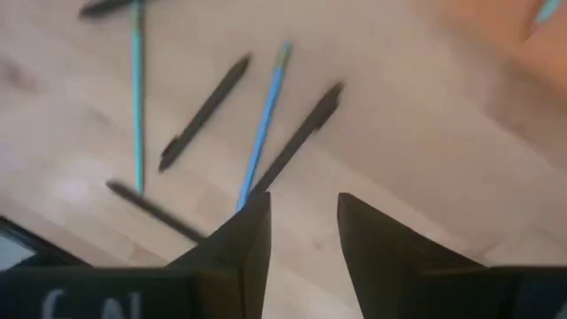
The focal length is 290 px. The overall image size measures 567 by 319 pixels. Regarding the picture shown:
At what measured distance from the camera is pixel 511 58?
0.184m

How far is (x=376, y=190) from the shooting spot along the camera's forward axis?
9.80 inches

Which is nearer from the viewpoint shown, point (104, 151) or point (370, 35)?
point (370, 35)

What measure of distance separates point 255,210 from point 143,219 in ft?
0.968

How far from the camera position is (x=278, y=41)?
0.691ft

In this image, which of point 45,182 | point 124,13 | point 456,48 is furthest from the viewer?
point 45,182

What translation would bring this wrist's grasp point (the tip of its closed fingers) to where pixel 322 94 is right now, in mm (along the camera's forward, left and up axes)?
(112, -21, 67)

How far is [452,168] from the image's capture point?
8.89 inches

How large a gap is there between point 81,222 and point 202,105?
9.84 inches

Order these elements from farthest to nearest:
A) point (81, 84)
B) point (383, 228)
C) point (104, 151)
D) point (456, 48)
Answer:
point (104, 151) → point (81, 84) → point (456, 48) → point (383, 228)

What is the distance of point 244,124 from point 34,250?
0.387 m

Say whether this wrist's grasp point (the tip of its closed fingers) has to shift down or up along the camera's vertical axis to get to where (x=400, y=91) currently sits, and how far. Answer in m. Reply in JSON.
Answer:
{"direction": "up", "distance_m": 0.067}

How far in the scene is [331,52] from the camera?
206mm

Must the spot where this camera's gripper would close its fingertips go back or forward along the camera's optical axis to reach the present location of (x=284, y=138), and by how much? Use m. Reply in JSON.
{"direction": "forward", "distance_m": 0.136}

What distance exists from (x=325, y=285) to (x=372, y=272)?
0.261 meters

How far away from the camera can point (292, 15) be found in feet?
0.658

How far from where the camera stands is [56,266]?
1.317ft

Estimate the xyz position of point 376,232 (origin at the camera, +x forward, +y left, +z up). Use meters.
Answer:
(0.076, -0.025, -0.020)

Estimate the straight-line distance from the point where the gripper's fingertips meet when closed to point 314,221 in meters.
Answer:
0.176

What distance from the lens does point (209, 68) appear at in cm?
23.2

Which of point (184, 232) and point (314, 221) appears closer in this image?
point (314, 221)

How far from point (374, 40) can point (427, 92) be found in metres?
0.054

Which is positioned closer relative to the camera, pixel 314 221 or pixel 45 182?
pixel 314 221

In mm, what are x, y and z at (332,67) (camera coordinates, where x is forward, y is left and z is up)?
(211, -37, 66)

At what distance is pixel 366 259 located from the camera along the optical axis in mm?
83

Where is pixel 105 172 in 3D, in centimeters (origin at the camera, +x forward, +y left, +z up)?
(30.9, 19.2, -1.6)

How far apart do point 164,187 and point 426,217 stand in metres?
0.257
